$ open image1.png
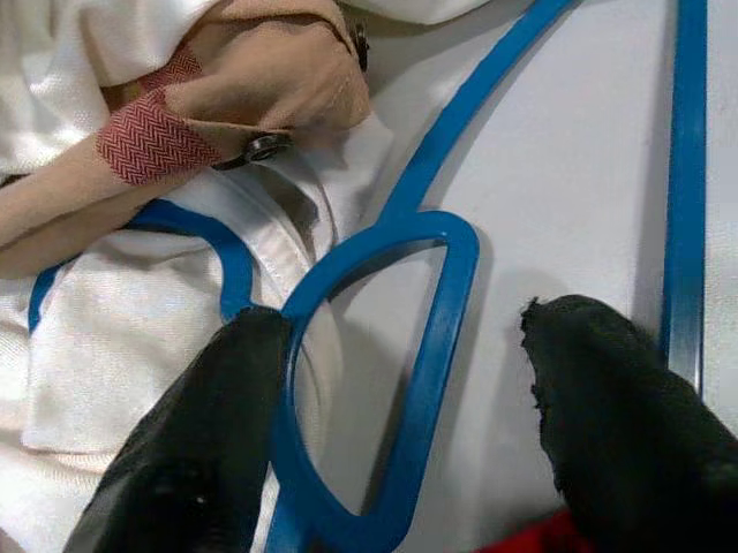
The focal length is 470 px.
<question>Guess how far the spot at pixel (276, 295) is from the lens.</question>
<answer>about 117 mm</answer>
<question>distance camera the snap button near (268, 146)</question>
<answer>about 103 mm</answer>
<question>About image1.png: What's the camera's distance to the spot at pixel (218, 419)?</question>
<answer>about 67 mm</answer>
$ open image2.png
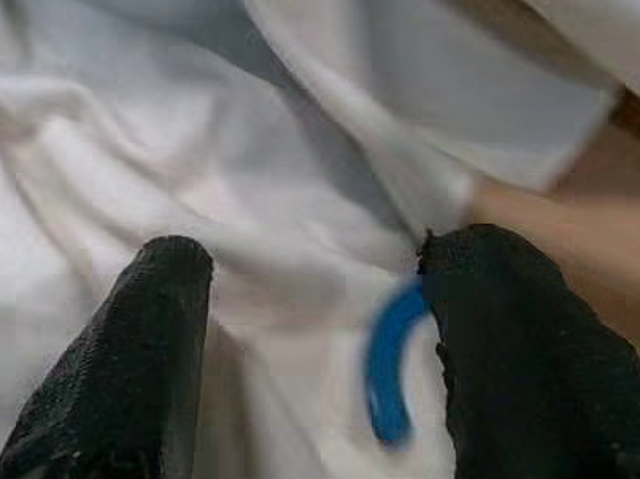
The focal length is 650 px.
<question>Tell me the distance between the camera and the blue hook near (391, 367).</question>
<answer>about 105 mm</answer>
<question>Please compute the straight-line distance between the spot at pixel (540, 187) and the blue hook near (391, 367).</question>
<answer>about 37 mm</answer>
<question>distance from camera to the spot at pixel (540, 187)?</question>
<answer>about 105 mm</answer>
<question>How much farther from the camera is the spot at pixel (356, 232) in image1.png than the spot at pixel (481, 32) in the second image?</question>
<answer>27 mm</answer>
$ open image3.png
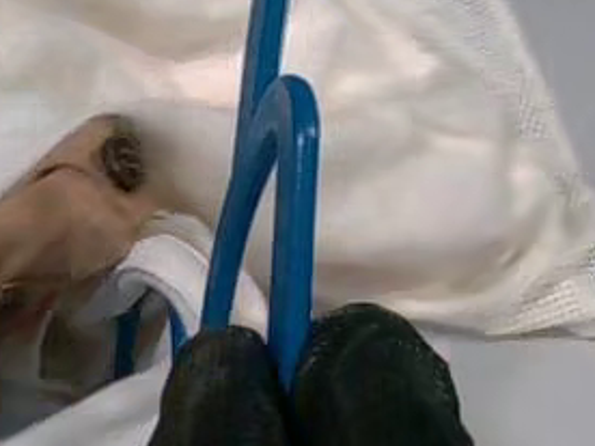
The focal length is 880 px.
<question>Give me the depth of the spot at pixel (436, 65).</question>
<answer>about 320 mm</answer>
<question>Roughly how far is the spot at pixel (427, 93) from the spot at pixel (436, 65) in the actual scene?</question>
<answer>about 22 mm</answer>
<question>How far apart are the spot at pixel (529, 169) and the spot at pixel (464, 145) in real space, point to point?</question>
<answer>about 26 mm</answer>
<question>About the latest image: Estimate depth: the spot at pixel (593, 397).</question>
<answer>about 261 mm</answer>
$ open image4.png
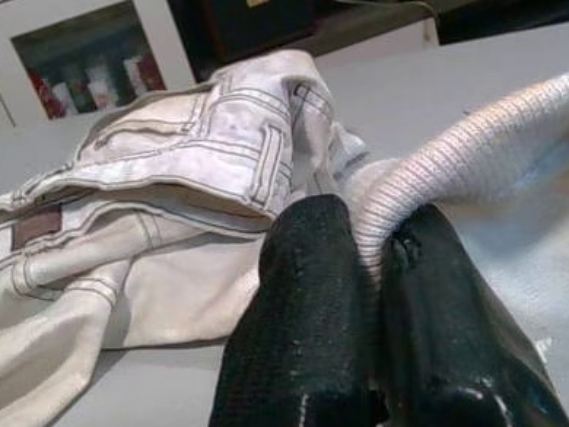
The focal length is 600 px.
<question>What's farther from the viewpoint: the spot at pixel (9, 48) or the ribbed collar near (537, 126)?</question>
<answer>the spot at pixel (9, 48)</answer>
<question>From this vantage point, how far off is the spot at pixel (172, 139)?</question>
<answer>about 369 mm</answer>
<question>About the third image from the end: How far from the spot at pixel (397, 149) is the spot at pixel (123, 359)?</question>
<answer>about 56 mm</answer>
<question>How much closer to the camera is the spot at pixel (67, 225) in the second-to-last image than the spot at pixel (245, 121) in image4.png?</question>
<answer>176 mm</answer>
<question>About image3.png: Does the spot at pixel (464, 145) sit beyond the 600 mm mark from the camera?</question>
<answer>no</answer>
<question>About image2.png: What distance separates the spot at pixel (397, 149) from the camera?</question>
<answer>about 104 mm</answer>
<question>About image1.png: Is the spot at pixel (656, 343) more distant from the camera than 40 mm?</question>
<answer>yes</answer>
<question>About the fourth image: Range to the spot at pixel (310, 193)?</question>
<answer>about 394 mm</answer>
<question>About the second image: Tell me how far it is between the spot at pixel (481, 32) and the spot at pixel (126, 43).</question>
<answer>about 77 mm</answer>
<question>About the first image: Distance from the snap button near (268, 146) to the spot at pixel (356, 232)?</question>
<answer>about 34 mm</answer>
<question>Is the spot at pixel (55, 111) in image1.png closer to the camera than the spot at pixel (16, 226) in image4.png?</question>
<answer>yes</answer>
